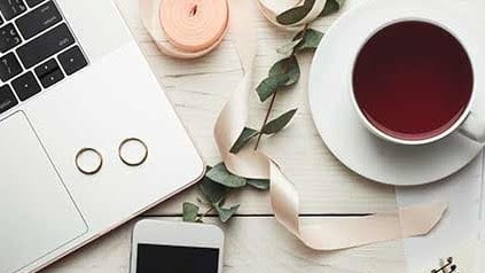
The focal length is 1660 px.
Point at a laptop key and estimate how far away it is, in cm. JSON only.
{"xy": [45, 46], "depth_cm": 119.9}
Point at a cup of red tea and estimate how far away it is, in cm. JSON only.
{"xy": [415, 84], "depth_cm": 118.4}
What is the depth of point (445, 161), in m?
1.211
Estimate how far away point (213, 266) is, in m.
1.216
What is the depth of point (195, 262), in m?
1.214
